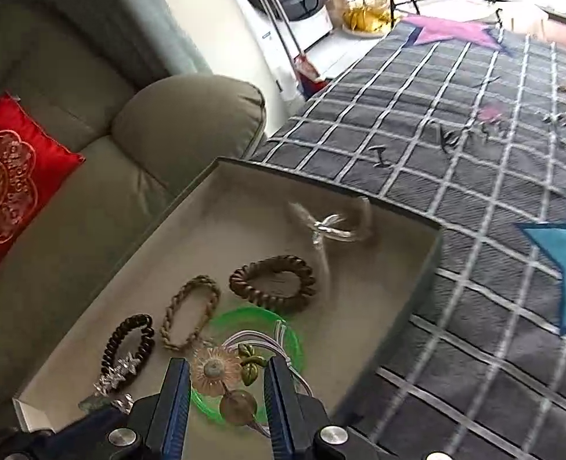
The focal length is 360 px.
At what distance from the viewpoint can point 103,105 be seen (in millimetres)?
899

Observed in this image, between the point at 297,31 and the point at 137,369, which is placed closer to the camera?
the point at 137,369

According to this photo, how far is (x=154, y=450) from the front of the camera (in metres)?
0.068

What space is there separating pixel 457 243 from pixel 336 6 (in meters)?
2.037

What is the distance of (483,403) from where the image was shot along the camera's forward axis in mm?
160

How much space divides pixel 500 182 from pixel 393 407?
193 mm

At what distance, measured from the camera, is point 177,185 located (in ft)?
1.794

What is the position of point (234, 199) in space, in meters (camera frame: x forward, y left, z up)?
(0.314, 0.043, 0.027)

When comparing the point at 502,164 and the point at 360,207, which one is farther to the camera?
the point at 502,164

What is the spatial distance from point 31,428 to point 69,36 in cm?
108.0

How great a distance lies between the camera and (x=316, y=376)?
0.648 ft

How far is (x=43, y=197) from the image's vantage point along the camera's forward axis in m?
0.706

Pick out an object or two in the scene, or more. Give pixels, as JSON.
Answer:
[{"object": "bangle", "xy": [287, 331]}]

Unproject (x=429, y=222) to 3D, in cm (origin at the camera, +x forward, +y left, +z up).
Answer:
(20.6, -8.9, 0.7)

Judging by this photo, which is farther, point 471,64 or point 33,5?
point 33,5

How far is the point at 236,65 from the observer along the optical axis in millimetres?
1085

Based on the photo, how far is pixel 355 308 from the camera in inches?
8.59
